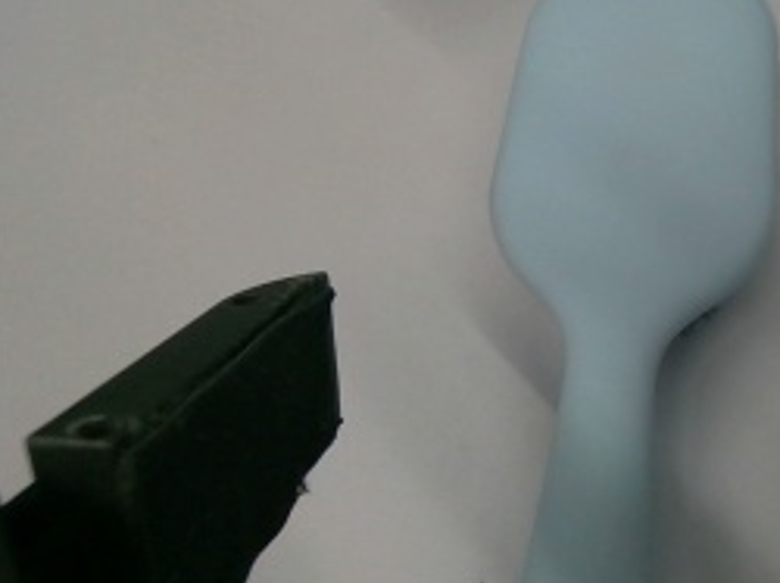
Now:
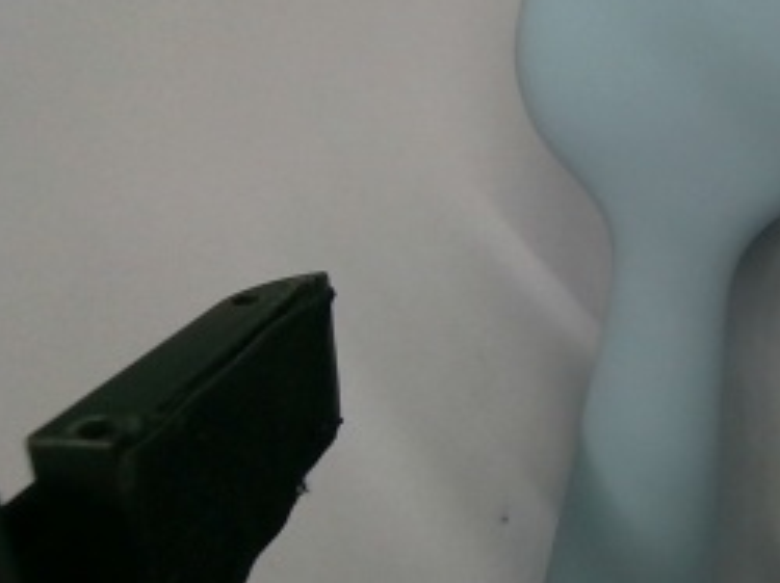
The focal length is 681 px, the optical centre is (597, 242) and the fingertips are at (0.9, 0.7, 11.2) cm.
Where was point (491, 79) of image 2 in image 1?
[469, 222]
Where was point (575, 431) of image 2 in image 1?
[537, 504]
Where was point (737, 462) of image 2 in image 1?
[677, 529]
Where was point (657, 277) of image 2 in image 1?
[599, 367]
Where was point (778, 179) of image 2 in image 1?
[694, 277]
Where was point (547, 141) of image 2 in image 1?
[508, 261]
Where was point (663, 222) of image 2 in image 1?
[603, 325]
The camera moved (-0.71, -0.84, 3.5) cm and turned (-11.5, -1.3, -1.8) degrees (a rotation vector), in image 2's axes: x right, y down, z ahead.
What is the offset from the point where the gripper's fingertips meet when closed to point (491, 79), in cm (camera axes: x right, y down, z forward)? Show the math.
Same point in image 1: (469, 222)
Lens distortion: small
Corrected for the turn = (469, 222) rotated by (11.5, 1.3, 1.8) degrees = (485, 79)
Parallax in x = 485 - 491 = -6 px, too small to triangulate
Estimated depth ≈ 16.5 cm
Right of the camera = (x - centre x) * depth / focal length = (491 - 597) * 16.5 / 681 = -2.6 cm
Down from the camera = (y - centre y) * depth / focal length = (79 - 242) * 16.5 / 681 = -3.9 cm
From the fingertips = (right, down, depth) - fingertips = (-2.6, -3.9, 16.5) - (0.9, 0.7, 11.2) = (-3.5, -4.6, 5.3) cm
Between the fingers? no
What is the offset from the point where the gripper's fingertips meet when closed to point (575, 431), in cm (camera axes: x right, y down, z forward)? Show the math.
Same point in image 1: (537, 504)
Lens distortion: small
Corrected for the turn = (537, 504) rotated by (11.5, 1.3, 1.8) degrees = (550, 355)
Parallax in y = 355 - 431 = -76 px
Pixels from centre = 355 - 242 = 113 px
Depth = (focal length * move down - pixels from centre * move ahead) / parallax = (681 * (-0.84) - 113 * 3.5) / (-76) = (-572.04 - 395.5) / (-76) = -967.54 / (-76) = 12.7 cm
Right of the camera = (x - centre x) * depth / focal length = (575 - 597) * 12.7 / 681 = -0.4 cm
Down from the camera = (y - centre y) * depth / focal length = (431 - 242) * 12.7 / 681 = 3.5 cm
From the fingertips = (right, down, depth) - fingertips = (-0.4, 3.5, 12.7) - (0.9, 0.7, 11.2) = (-1.3, 2.8, 1.5) cm
Between the fingers? no
